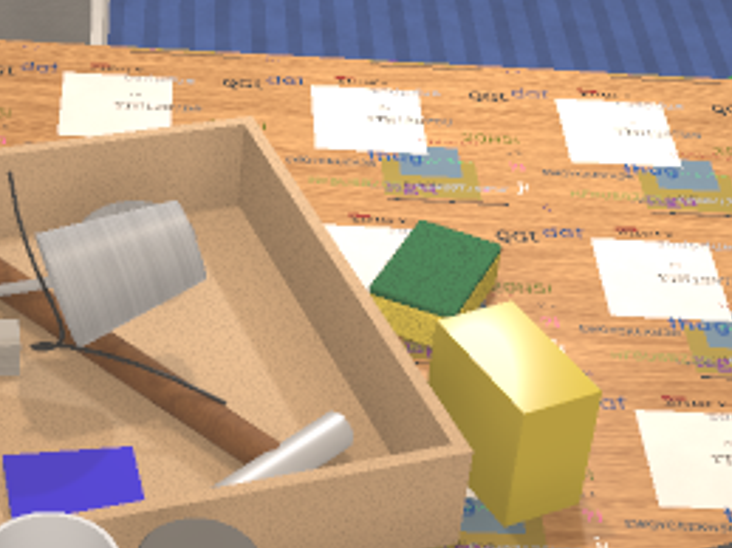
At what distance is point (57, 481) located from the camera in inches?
54.90

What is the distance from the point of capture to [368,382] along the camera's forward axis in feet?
4.851

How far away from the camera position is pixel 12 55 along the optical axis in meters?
1.836

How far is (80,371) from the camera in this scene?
58.89 inches

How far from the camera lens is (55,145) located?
159.0 centimetres

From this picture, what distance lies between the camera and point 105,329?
1.428 metres

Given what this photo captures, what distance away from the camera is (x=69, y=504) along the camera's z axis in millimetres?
1378
